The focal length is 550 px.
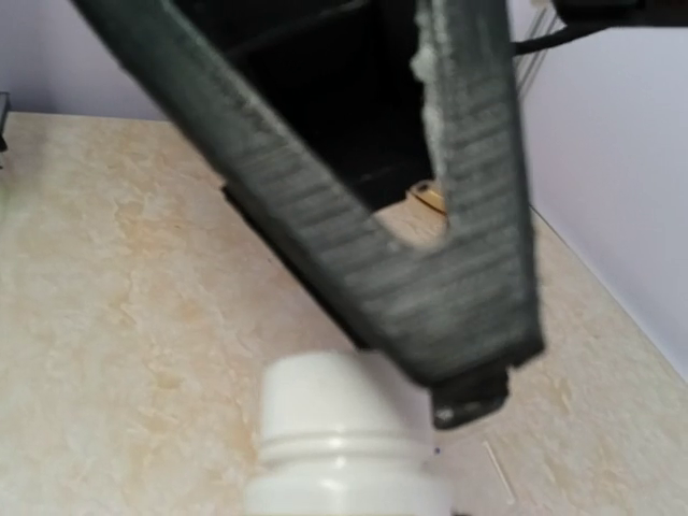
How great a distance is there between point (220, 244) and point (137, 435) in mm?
216

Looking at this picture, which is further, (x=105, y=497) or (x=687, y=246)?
(x=687, y=246)

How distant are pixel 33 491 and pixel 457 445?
298 millimetres

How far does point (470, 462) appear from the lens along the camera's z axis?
1.308ft

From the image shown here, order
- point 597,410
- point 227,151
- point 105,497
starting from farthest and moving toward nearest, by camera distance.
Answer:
point 597,410 → point 105,497 → point 227,151

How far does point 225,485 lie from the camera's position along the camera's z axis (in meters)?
0.33

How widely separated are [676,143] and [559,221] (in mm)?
219

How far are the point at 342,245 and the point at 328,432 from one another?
1.15 inches

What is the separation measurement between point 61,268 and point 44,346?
8.3cm

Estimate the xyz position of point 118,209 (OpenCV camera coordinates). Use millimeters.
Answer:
(-207, -47, 496)

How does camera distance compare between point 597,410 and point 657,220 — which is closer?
point 597,410

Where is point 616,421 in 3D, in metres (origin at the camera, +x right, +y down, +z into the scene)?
(0.268, 0.158, 0.484)

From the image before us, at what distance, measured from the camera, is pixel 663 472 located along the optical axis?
0.45 meters

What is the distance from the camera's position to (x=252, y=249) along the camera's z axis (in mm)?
513

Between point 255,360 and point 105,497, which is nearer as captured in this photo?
point 105,497

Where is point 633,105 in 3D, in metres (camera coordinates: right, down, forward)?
(0.400, -0.207, 0.675)

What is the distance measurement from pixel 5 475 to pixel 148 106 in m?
0.52

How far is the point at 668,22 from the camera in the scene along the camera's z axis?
0.12 meters

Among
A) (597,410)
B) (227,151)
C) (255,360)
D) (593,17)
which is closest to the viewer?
(227,151)

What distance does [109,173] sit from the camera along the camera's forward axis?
0.53 metres

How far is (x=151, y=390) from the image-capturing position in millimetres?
360

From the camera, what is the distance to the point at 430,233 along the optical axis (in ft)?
2.09

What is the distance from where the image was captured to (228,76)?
63mm
